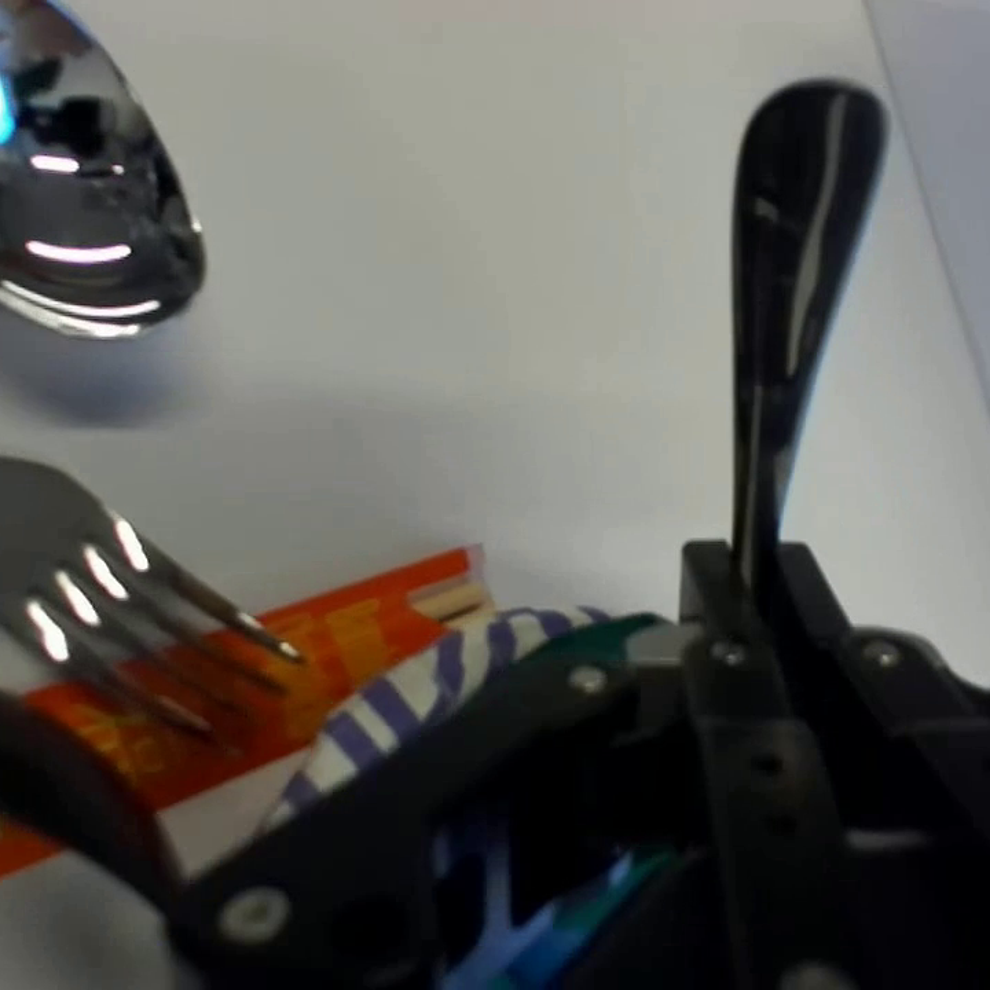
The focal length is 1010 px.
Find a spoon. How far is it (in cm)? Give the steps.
Position in the image: (803, 233)
Opposite edges: (734, 544), (827, 80)
Apparent size = sqrt((827 - 734)^2 + (544 - 80)^2) = 473 px
True size: about 6.8 cm
Distance from the camera = focal length * true size / apparent size = 1010 * 6.8 / 473 = 14.5 cm
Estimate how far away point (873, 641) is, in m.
0.13
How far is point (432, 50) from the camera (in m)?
0.25
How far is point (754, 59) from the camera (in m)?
0.32
